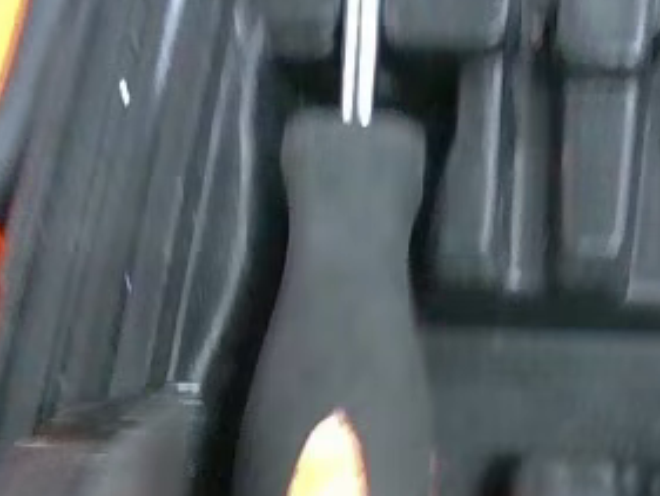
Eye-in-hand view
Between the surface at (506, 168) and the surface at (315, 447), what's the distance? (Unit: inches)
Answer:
The segment joining the surface at (506, 168) and the surface at (315, 447) has a length of 1.8 in.
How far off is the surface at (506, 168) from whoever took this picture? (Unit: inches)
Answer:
Looking through the camera, the surface at (506, 168) is about 4.7 in away.
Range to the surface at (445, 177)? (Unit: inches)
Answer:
The surface at (445, 177) appears at a camera distance of 4.8 in.
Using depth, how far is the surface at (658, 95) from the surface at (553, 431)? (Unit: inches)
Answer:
The segment joining the surface at (658, 95) and the surface at (553, 431) has a length of 1.9 in.
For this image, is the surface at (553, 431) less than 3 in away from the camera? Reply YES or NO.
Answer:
NO
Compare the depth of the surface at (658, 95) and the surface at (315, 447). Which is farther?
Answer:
Comparing the surface at (658, 95) with the surface at (315, 447), the object at greater depth is the surface at (658, 95).
